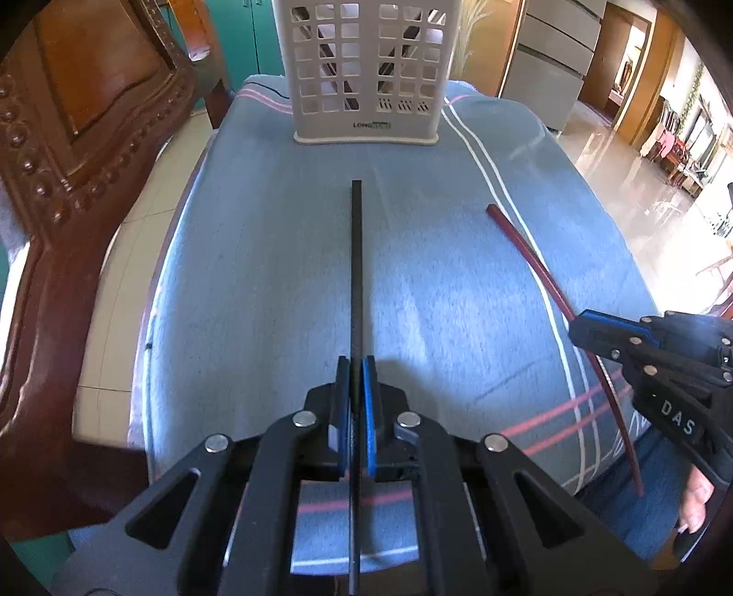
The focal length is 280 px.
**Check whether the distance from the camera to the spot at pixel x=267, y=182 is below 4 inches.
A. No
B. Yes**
A

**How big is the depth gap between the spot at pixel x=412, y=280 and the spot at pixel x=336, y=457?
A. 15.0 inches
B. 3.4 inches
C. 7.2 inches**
B

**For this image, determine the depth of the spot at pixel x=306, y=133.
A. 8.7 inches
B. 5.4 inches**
A

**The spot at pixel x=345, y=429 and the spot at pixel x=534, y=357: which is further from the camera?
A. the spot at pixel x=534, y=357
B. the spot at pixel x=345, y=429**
A

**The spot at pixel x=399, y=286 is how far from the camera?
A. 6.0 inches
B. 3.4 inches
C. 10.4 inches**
A

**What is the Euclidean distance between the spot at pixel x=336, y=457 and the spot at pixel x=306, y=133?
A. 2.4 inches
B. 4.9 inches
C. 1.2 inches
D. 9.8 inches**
D

